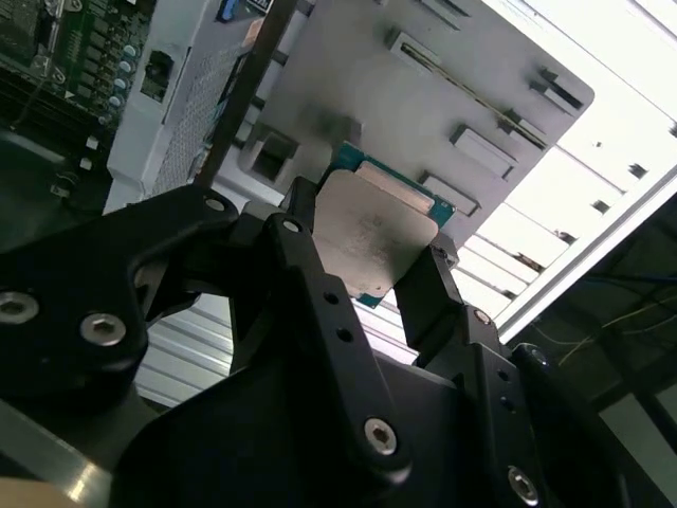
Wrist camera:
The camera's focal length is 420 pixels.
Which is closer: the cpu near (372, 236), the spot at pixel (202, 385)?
the cpu near (372, 236)

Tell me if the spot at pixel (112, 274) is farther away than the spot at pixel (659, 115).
no

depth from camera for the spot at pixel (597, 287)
135.8 centimetres

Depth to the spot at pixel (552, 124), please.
33.3 centimetres

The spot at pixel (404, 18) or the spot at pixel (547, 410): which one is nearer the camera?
the spot at pixel (547, 410)

